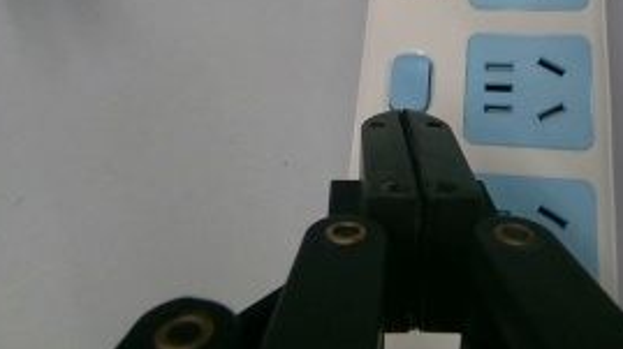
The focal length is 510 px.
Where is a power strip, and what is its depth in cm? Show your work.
Location: (487, 56)
Edges: (362, 74), (608, 65)
Apparent span = √((608 − 362)² + (74 − 65)²) = 246 px
Real span ≈ 6.9 cm
Distance from the camera = focal length × real span / apparent span = 510 × 6.9 / 246 = 14.3 cm
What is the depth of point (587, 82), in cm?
13.8
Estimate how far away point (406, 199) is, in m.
0.071
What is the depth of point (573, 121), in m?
0.135
